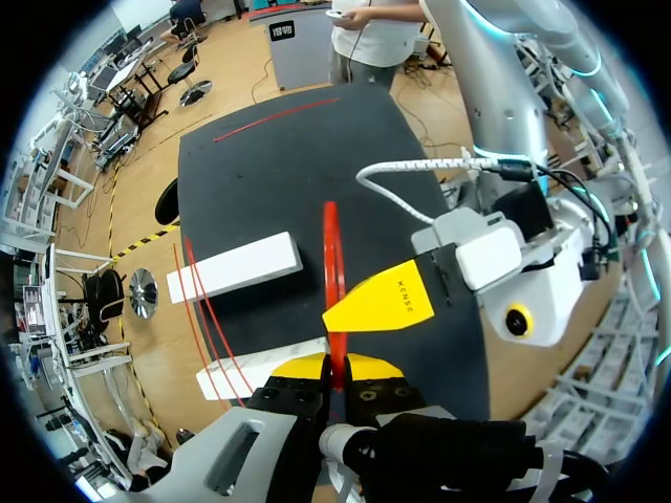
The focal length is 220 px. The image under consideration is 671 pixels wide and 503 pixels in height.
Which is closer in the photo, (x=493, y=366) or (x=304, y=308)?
(x=304, y=308)

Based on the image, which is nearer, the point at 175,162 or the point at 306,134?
the point at 306,134

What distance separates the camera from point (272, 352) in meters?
0.427

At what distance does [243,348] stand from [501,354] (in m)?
1.730

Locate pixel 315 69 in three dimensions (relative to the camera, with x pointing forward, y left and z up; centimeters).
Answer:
(123.5, 19.6, 145.7)

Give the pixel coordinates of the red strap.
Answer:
(331, 241)

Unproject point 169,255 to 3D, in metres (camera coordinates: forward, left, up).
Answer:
(1.225, 1.203, 0.029)

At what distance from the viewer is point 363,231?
0.502 meters

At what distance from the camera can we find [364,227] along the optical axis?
503 mm

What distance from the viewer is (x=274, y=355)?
399 millimetres

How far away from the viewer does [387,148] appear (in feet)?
1.735

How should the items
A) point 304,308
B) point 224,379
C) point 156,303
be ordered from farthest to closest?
1. point 156,303
2. point 304,308
3. point 224,379

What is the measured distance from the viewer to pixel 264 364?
0.353 metres

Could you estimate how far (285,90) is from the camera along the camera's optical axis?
1.415 metres

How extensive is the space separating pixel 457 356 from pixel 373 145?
1.961 ft

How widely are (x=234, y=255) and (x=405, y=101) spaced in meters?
1.881

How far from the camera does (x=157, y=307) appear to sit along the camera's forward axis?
117.6cm

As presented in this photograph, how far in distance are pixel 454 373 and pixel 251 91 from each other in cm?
226.2
